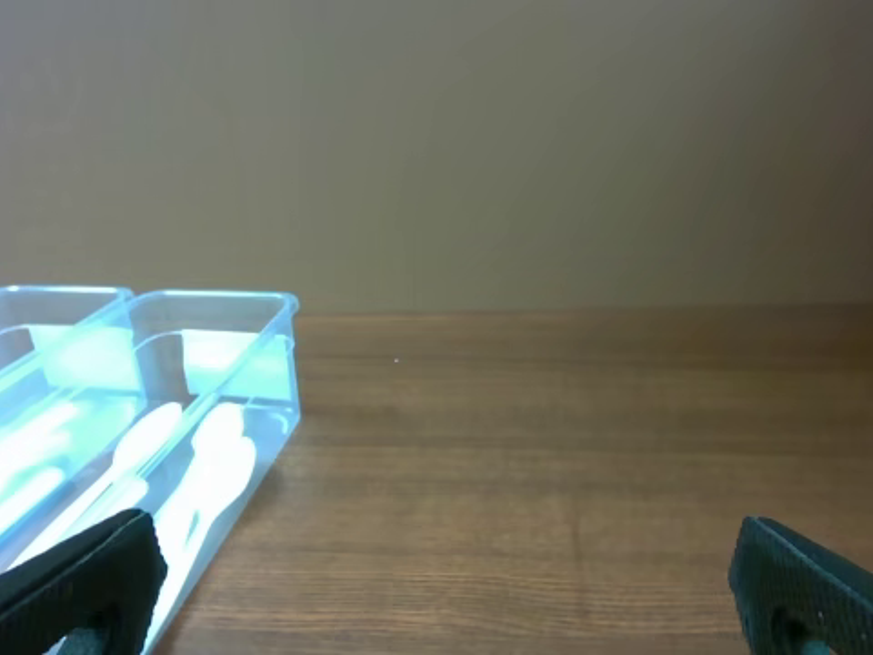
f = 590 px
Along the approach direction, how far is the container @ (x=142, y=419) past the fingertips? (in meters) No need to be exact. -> 0.32 meters
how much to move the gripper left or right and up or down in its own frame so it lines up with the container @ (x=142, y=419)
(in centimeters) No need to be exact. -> left: 24 centimeters; down: 19 centimeters
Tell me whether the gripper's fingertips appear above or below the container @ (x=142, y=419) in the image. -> below
